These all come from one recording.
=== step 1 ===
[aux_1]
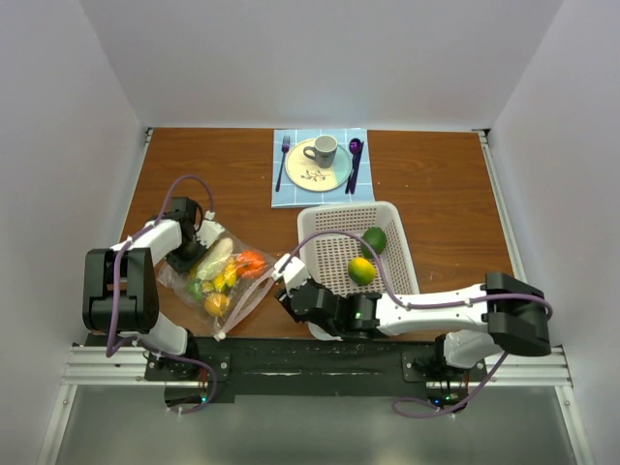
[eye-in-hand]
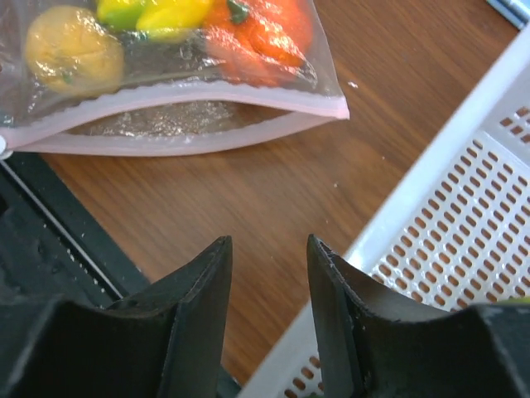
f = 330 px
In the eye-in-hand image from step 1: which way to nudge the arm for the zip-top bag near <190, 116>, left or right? left
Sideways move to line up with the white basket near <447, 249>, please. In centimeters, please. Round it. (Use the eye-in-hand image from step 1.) right 14
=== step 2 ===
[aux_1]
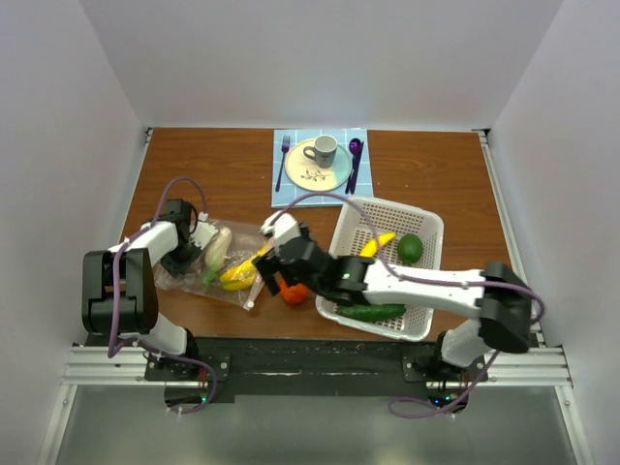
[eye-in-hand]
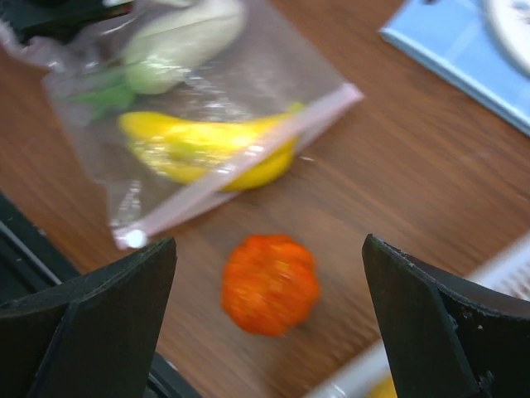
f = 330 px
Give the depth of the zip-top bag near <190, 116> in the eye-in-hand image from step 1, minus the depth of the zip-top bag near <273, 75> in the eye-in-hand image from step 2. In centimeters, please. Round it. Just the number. -9
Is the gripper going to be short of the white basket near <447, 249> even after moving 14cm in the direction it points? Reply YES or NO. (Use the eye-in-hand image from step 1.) NO.
